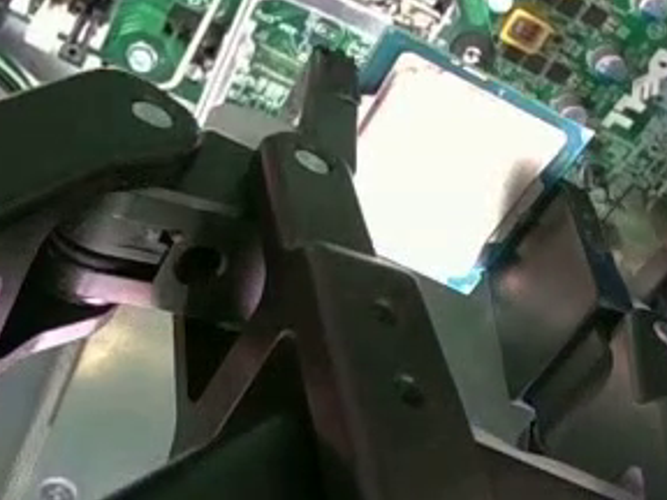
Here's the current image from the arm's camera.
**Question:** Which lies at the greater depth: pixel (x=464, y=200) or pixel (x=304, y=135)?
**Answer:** pixel (x=464, y=200)

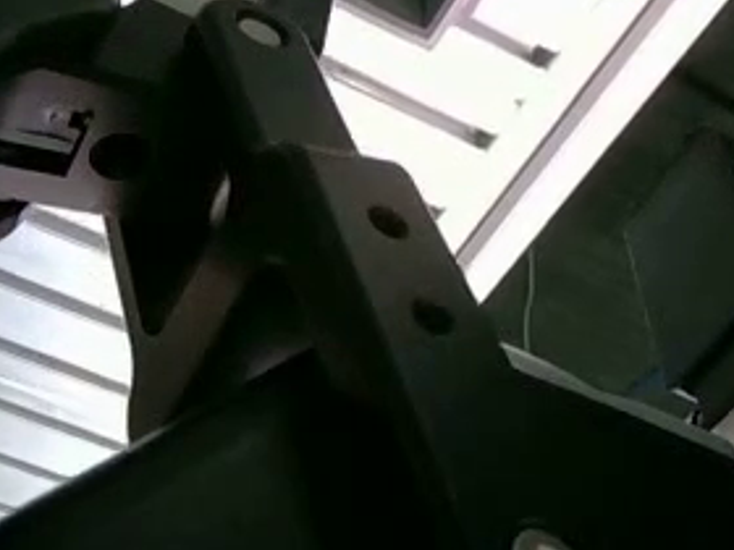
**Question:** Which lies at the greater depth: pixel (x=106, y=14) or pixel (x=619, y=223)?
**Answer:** pixel (x=619, y=223)

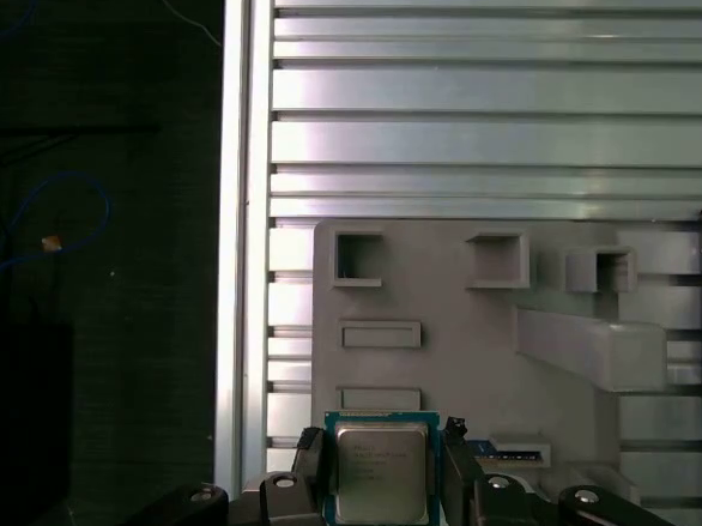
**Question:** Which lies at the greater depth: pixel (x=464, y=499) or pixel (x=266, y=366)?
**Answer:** pixel (x=266, y=366)

